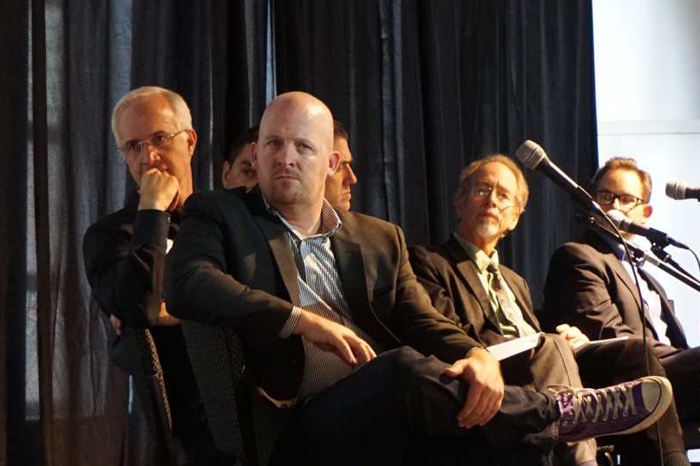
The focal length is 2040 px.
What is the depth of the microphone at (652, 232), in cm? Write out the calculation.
Opposite edges: (607, 212), (687, 249)
Real size across the view ≈ 19.8 cm
Apparent size = √((687 - 607)² + (249 - 212)²) = 88 px
Distance = focal length · real size / apparent size = 2040 · 19.8 / 88 = 459.0 cm
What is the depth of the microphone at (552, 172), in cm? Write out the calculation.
Opposite edges: (521, 144), (591, 211)
Real size across the view ≈ 20.4 cm
Apparent size = √((591 - 521)² + (211 - 144)²) = 97 px
Distance = focal length · real size / apparent size = 2040 · 20.4 / 97 = 429.0 cm
